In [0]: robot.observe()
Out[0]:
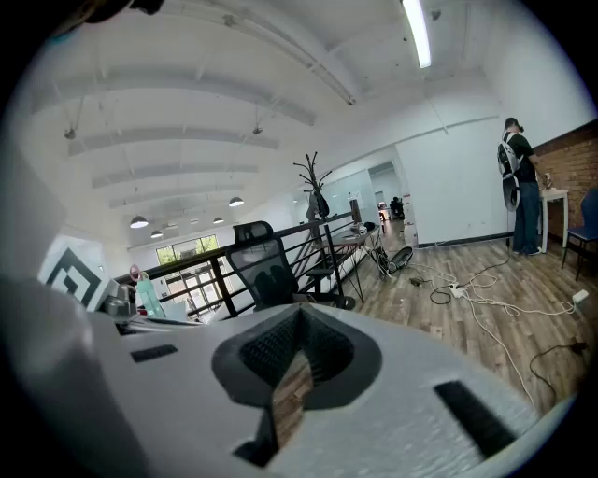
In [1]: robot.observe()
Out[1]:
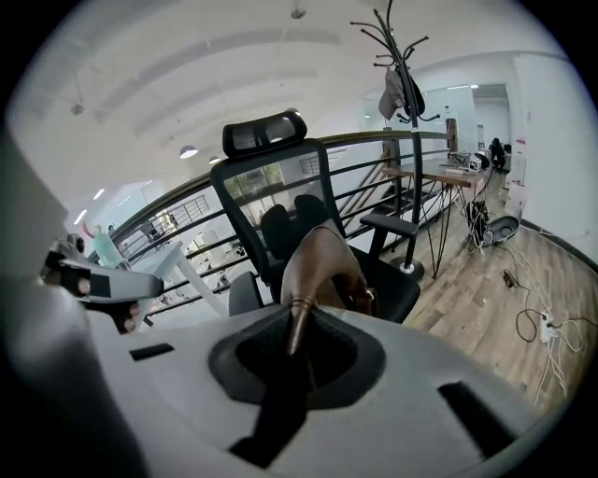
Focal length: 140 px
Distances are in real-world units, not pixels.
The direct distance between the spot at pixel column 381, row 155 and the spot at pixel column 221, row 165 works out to 3.27 m.
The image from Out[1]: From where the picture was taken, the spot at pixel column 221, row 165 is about 0.48 m away.
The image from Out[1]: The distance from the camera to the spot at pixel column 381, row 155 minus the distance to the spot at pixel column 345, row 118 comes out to -0.62 m.
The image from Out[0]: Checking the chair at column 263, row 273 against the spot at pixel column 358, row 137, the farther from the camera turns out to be the spot at pixel column 358, row 137.
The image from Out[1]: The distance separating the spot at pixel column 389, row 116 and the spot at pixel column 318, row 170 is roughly 0.49 m.
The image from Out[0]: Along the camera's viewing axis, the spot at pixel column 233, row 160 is 3.95 m out.
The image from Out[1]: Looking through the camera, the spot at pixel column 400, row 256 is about 1.11 m away.
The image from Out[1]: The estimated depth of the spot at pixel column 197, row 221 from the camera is 0.74 m.
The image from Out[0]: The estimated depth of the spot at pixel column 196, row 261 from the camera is 0.91 m.
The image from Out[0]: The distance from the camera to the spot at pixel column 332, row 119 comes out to 2.84 m.
